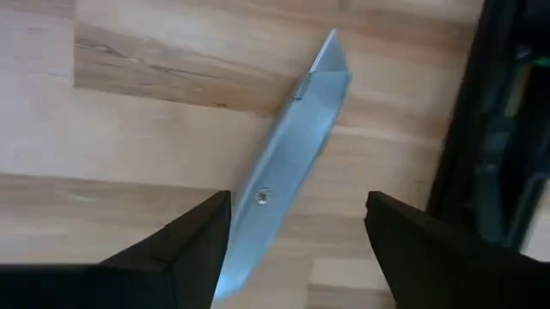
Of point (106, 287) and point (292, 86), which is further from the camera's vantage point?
point (292, 86)

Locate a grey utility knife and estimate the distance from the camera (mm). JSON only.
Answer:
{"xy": [288, 163], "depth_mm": 155}

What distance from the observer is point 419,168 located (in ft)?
0.616

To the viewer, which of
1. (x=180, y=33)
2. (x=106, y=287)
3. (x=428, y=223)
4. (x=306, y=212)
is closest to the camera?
(x=106, y=287)

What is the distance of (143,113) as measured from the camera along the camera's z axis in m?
0.145

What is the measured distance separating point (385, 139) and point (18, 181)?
20.5 centimetres

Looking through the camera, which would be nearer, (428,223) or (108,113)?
(428,223)

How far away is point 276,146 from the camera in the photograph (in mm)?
151

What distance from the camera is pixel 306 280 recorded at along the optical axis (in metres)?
0.192

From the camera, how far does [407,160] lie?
0.185 metres

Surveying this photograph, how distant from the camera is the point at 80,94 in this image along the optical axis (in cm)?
13.7

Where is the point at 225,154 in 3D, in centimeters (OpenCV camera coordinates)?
(-2.8, -0.1, 15.9)

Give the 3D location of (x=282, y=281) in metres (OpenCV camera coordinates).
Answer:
(0.005, 0.085, 0.189)

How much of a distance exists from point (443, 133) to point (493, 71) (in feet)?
0.146

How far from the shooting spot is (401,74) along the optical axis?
0.551ft

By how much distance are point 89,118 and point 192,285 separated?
0.382 ft

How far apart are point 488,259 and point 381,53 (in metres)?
0.134

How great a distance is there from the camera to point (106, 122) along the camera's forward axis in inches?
5.60
